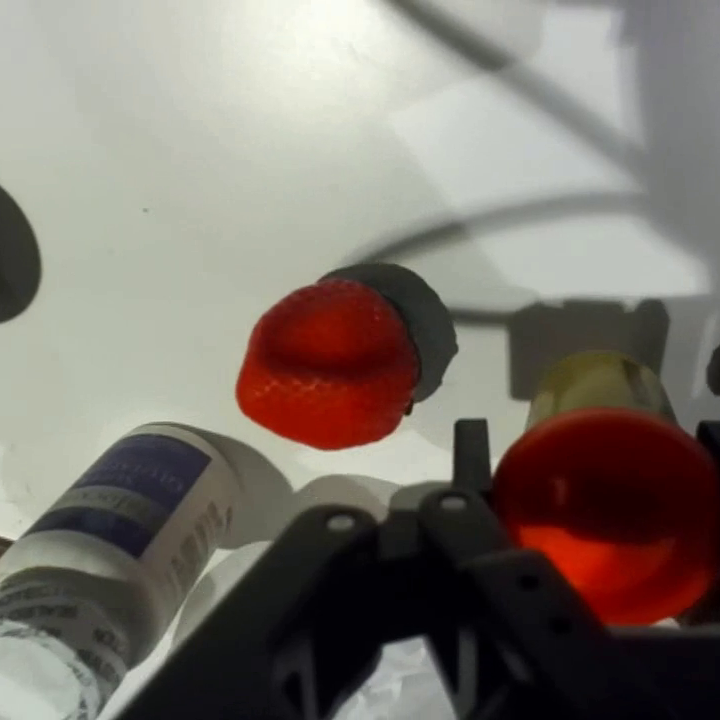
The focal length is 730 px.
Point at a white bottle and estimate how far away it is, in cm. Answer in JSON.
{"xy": [92, 578], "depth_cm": 18.1}
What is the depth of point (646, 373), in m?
0.182
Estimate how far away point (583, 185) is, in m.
0.193
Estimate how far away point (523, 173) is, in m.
0.193
